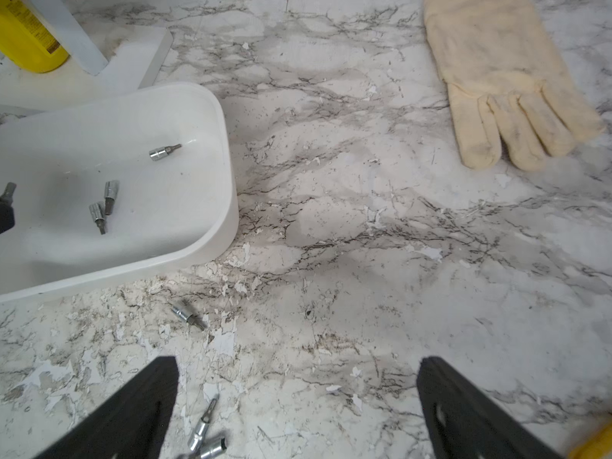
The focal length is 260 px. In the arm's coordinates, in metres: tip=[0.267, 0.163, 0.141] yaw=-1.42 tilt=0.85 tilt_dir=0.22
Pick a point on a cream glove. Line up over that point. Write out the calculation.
Cream glove: pixel (515, 94)
Where the gripper would land: (304, 355)
Offset right in the image ≈ 0.226 m
Offset up in the image ≈ 0.239 m
Image right, in the arm's axes = (cos(yaw), sin(yaw)) = (cos(-1.42), sin(-1.42)) = (0.150, -0.989)
Image up, in the arm's axes = (-sin(yaw), cos(yaw)) = (0.989, 0.150)
Move = offset right · image right + offset up · image up = 0.226 · (0.150, -0.989) + 0.239 · (0.989, 0.150) = (0.270, -0.188) m
Goal = tip + move = (0.267, 0.163) + (0.270, -0.188) = (0.537, -0.025) m
Distance to move = √(0.270² + (-0.188)²) = 0.329 m
Lined up before moving (within 0.02 m)? 0.329 ≥ 0.02, so no
